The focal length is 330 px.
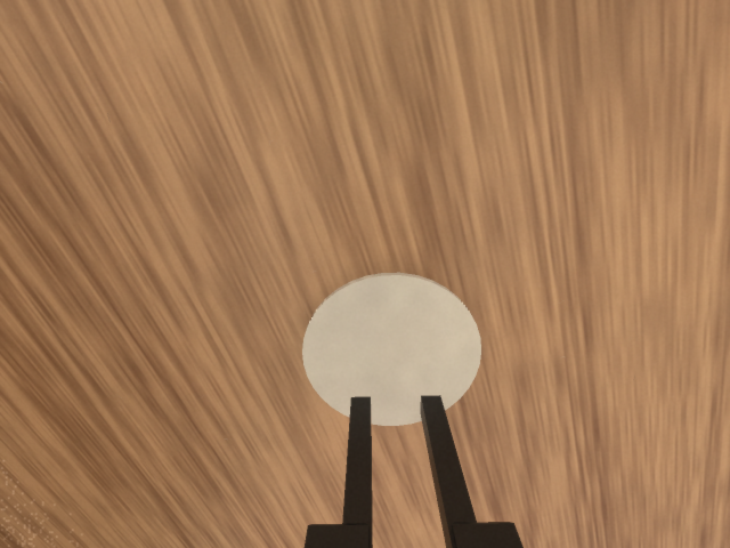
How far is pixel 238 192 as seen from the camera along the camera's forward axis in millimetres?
163

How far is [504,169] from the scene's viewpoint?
6.16 inches

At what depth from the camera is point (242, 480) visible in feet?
0.776

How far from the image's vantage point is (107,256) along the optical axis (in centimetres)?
17.6

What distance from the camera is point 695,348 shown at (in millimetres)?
190

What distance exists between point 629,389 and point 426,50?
0.221 metres

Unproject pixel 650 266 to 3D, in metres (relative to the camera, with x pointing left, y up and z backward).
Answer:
(-0.148, 0.004, -0.173)

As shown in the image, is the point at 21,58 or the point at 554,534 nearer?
the point at 21,58

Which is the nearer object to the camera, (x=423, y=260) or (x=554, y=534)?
(x=423, y=260)

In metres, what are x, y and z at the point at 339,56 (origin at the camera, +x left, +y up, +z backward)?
(0.011, 0.092, -0.141)

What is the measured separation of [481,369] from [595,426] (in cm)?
8.9

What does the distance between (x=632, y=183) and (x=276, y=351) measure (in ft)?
0.667

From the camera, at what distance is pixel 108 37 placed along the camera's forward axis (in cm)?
14.0

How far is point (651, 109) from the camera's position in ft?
0.480

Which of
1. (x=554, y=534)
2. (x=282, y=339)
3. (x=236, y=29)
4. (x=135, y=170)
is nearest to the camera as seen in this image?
(x=236, y=29)

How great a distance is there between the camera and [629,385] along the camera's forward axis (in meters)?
0.200

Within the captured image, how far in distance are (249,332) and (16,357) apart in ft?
0.477
